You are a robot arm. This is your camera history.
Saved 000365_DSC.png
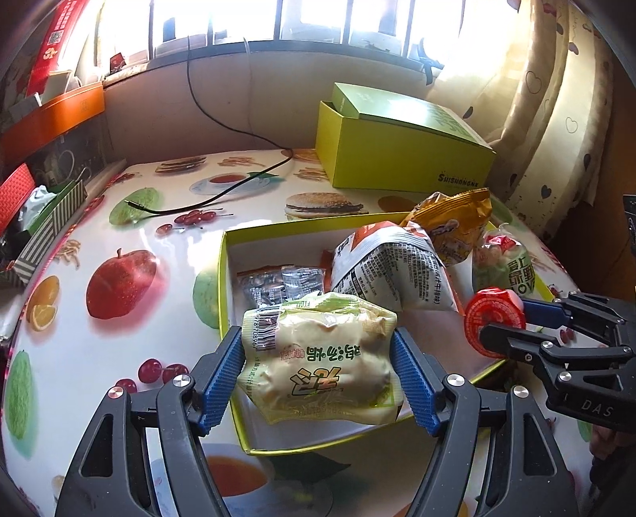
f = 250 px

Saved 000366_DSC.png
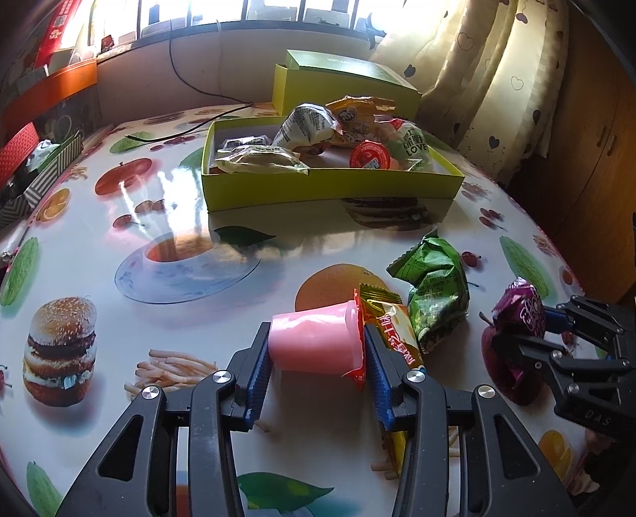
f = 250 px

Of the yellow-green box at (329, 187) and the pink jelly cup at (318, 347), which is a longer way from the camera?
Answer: The yellow-green box.
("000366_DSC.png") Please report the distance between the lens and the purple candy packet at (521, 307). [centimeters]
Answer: About 10.9 cm.
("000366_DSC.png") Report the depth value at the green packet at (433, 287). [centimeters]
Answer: About 12.4 cm.
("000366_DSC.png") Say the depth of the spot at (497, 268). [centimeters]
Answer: About 19.5 cm.
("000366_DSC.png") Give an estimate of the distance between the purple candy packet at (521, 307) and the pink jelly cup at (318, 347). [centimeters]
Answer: About 12.6 cm.
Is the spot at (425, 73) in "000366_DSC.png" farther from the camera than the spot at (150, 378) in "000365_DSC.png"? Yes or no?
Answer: Yes.
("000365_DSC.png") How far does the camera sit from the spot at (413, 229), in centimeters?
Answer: About 14.3 cm.
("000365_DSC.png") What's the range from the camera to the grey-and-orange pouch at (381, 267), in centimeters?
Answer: About 13.2 cm.
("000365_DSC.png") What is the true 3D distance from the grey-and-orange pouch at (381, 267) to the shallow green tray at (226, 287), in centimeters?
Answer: About 9.4 cm.
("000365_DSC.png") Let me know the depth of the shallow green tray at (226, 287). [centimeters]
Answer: About 14.5 cm.
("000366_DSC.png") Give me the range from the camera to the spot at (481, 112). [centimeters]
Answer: About 60.6 cm.
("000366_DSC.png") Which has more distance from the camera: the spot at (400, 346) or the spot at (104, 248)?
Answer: The spot at (104, 248).
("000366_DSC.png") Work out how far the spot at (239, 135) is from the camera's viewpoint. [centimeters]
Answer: About 26.8 cm.
